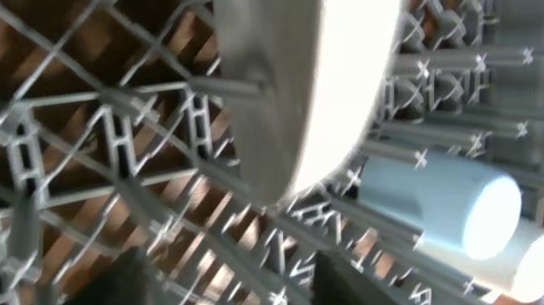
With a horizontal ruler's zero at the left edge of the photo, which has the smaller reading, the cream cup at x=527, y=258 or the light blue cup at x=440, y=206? The light blue cup.
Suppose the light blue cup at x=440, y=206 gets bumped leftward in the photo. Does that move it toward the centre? Yes.
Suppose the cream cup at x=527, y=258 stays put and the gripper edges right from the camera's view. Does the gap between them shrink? Yes.
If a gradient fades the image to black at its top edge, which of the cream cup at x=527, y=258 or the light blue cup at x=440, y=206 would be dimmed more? The light blue cup.
